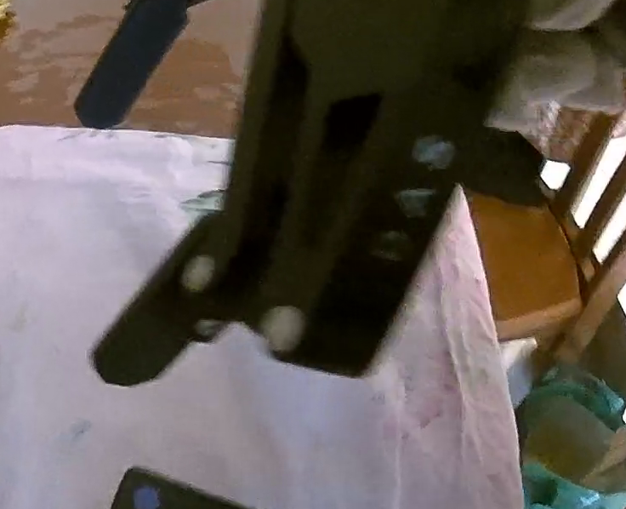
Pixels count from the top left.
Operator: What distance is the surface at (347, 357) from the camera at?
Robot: About 0.102 metres.
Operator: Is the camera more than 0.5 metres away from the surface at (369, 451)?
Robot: No.
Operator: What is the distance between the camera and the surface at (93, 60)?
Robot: About 0.351 metres.
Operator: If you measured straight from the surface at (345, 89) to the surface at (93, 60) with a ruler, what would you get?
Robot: About 0.299 metres.
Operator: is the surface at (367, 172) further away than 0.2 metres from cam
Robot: No.
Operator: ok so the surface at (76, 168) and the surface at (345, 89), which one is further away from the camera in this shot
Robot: The surface at (76, 168).
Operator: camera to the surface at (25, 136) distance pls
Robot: About 0.289 metres.
